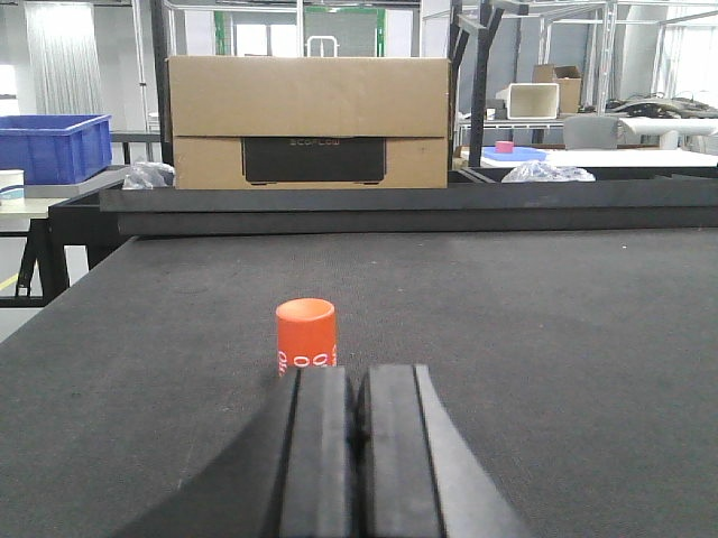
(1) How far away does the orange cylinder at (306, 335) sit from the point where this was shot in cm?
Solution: About 40.6 centimeters.
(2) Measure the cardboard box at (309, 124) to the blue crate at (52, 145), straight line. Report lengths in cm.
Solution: About 77.9 centimeters.
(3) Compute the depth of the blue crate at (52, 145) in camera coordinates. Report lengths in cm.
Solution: About 132.8 centimeters.
